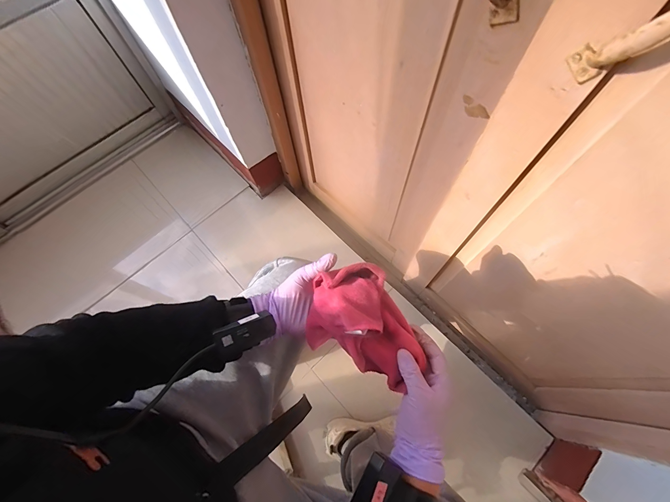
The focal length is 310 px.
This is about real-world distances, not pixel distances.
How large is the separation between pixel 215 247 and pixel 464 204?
815 mm

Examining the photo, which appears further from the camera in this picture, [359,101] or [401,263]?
[401,263]

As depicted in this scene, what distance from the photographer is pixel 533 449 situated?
765 millimetres

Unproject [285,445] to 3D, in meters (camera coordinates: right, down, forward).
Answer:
(-0.127, 0.495, 0.794)

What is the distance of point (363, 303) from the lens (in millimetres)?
370

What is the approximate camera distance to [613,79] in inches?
10.69

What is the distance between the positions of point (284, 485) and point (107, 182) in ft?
4.269

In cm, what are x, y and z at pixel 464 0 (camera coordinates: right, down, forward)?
(13.8, -26.7, 33.2)

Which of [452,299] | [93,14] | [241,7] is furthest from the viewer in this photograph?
[93,14]

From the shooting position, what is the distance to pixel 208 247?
1043 millimetres

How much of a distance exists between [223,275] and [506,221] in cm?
81.4

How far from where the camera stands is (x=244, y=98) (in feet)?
2.800

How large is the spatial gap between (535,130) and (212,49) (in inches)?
27.96

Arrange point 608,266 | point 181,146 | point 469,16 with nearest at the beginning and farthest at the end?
point 469,16, point 608,266, point 181,146

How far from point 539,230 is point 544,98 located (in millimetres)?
190

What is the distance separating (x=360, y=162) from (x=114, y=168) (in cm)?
104.2

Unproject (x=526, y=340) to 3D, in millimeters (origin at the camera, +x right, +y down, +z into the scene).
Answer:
(406, 189, 660)

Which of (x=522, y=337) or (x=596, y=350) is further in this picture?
(x=522, y=337)

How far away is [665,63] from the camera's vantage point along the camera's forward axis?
237mm

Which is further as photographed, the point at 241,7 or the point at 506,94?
the point at 241,7

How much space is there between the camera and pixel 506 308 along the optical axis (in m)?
0.644

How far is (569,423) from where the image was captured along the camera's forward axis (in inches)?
28.09

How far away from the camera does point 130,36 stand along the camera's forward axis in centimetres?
94.5
